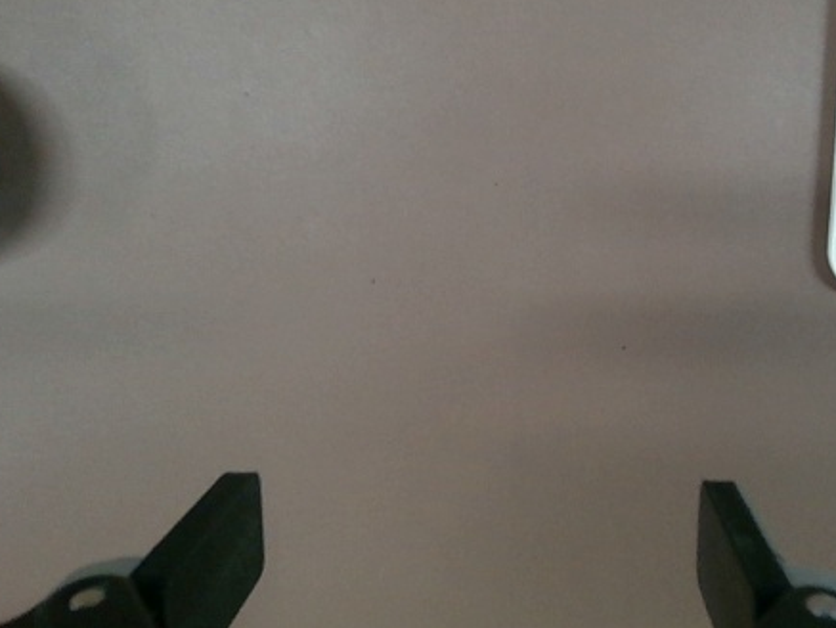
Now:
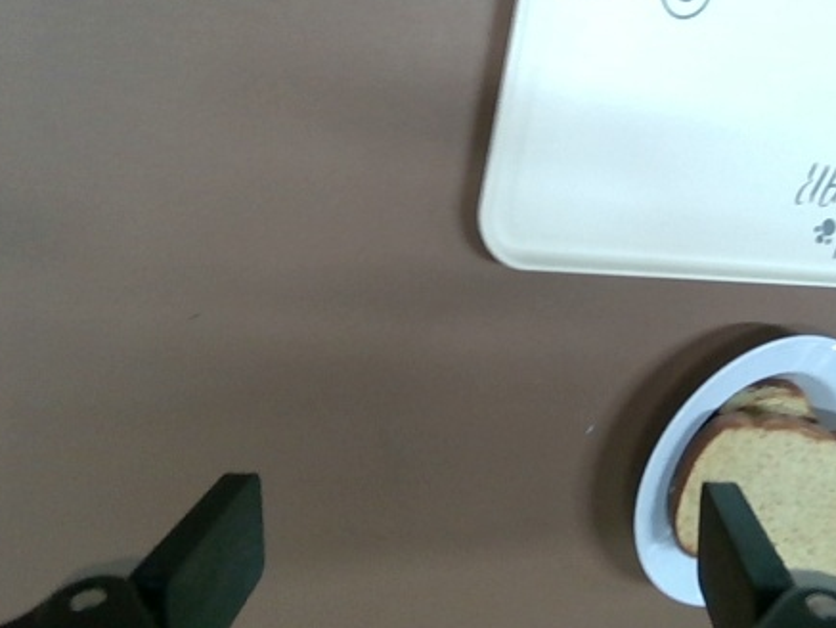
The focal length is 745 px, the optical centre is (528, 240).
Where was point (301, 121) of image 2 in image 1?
[688, 199]
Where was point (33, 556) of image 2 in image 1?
[529, 525]
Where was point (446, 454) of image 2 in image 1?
[821, 460]
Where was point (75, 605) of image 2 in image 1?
on the gripper
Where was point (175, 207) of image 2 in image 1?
[609, 269]
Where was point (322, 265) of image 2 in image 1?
[711, 304]
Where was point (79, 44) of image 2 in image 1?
[549, 168]
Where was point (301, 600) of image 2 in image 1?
hidden
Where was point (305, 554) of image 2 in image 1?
hidden
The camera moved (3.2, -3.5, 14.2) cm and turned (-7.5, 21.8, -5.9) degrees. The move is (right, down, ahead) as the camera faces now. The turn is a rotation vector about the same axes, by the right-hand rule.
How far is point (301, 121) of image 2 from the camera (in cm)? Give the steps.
In image 1: (688, 199)
Lens distortion: small
With the camera's turn undone = (688, 199) rotated by (7.5, -21.8, 5.9) degrees = (410, 102)
Shift in x = 410 - 301 = 109 px
Pixels from centre = 410 - 528 = -118 px
Depth = (focal length * move right - pixels from centre * move ahead) / shift = (745 * 3.2 - (-118) * 14.2) / 109 = (2384 - (-1675.6)) / 109 = 4059.6 / 109 = 37.2 cm
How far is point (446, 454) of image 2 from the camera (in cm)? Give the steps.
In image 1: (821, 460)
Lens distortion: small
With the camera's turn undone = (821, 460) rotated by (7.5, -21.8, 5.9) degrees = (503, 358)
Shift in y = 358 - 454 = -96 px
Pixels from centre = 358 - 240 = 118 px
Depth = (focal length * move down - pixels from centre * move ahead) / shift = (745 * (-3.5) - 118 * 14.2) / (-96) = (-2607.5 - 1675.6) / (-96) = -4283.1 / (-96) = 44.6 cm
